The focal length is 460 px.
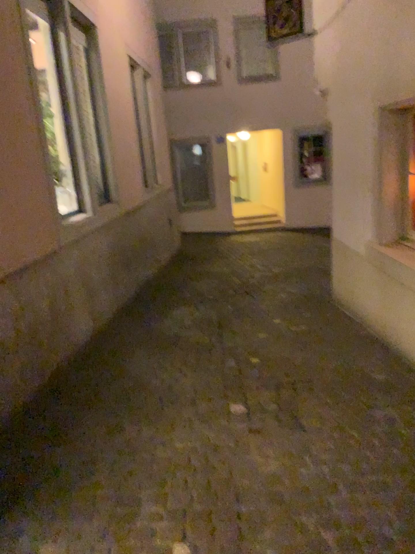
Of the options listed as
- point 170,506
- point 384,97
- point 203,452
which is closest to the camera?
point 170,506

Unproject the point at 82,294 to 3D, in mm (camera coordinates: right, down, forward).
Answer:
(-1122, 211, 4164)

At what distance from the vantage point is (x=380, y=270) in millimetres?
3639

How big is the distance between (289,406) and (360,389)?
1.64ft

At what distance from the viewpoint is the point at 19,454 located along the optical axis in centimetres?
246

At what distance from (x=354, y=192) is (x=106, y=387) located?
2.66 meters

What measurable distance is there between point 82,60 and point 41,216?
2246 millimetres

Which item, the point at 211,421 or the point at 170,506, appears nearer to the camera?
the point at 170,506

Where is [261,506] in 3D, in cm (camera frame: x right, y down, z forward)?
(23, 97, 191)

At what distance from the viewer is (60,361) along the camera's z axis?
3553 mm

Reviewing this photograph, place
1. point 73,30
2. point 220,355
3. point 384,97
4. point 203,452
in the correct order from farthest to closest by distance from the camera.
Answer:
1. point 73,30
2. point 220,355
3. point 384,97
4. point 203,452

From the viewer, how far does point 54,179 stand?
3.97 m

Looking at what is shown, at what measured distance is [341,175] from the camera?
4523 millimetres

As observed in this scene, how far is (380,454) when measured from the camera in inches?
86.3

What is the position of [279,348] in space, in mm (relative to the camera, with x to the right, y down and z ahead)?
(607, 650, 3877)

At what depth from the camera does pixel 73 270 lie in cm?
401

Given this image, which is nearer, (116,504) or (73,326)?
(116,504)

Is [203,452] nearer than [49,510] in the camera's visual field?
No

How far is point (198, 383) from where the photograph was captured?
10.8 feet

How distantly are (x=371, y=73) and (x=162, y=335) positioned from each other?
114 inches

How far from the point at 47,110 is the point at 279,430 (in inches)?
124

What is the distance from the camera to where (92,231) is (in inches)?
183

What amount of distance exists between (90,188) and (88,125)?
66 centimetres
